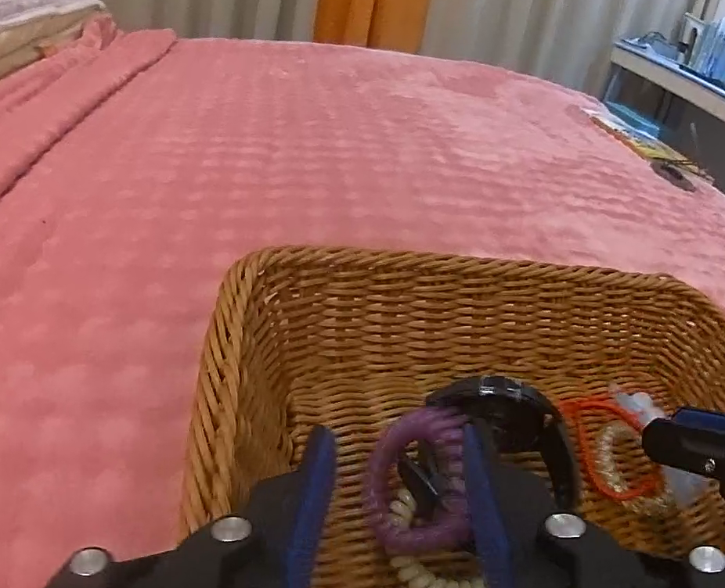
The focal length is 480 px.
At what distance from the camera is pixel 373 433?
0.213 metres

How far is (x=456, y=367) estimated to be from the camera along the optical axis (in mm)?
249

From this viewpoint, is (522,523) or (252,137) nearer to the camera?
(522,523)

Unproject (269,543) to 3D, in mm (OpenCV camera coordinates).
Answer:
(-18, 45, 78)

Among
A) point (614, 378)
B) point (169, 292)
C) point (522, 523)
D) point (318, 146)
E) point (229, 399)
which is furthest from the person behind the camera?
point (318, 146)

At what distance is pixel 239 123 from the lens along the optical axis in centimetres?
53.7

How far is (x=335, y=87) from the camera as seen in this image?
729mm

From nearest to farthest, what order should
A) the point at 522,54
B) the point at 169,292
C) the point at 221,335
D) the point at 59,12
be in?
the point at 221,335 < the point at 169,292 < the point at 59,12 < the point at 522,54

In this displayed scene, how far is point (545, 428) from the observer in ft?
0.565

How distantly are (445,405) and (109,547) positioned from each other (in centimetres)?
14.7

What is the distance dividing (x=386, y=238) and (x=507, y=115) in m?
0.523

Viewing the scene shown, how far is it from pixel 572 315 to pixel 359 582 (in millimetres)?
181

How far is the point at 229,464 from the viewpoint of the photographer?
0.132 meters

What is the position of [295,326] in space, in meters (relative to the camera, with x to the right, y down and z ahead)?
(-0.032, 0.015, 0.229)

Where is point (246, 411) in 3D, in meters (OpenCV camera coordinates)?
(-0.041, 0.040, 0.160)

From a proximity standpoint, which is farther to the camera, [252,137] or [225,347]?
[252,137]

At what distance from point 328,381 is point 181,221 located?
0.635 feet

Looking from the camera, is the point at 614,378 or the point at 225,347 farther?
the point at 614,378

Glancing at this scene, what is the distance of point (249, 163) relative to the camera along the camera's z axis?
0.444 m

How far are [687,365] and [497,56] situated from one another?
184.5 centimetres

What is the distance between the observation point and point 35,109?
0.518 meters

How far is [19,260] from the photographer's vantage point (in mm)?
284

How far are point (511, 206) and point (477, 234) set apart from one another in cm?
8.4
